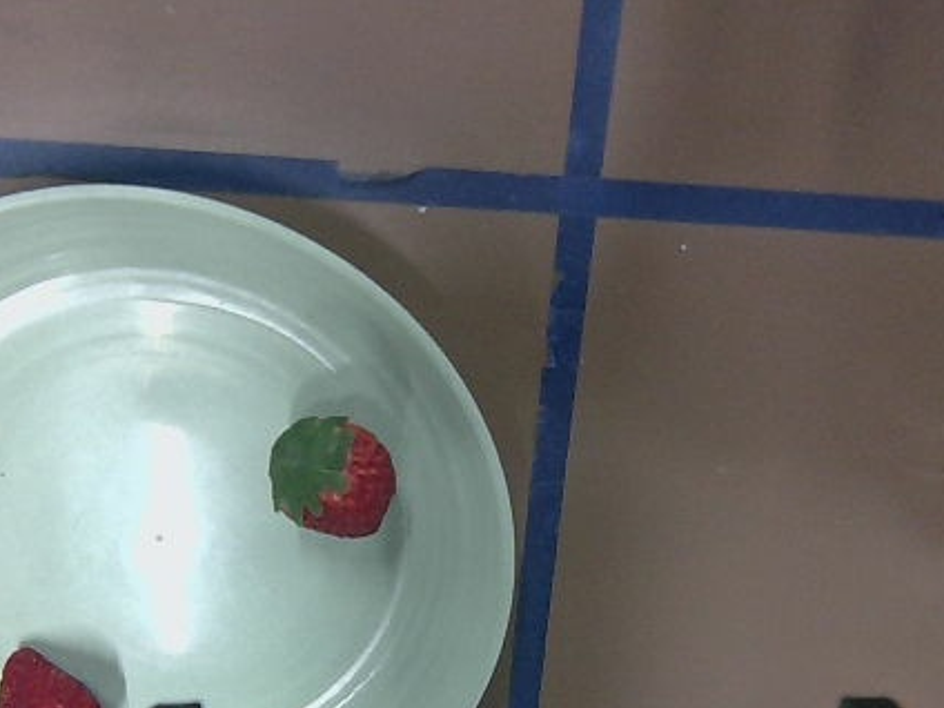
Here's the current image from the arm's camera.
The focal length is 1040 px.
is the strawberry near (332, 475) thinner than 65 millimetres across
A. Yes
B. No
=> A
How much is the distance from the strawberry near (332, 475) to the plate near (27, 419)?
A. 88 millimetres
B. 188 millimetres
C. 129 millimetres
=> A
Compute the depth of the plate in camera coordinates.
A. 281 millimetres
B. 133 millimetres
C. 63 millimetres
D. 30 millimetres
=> A
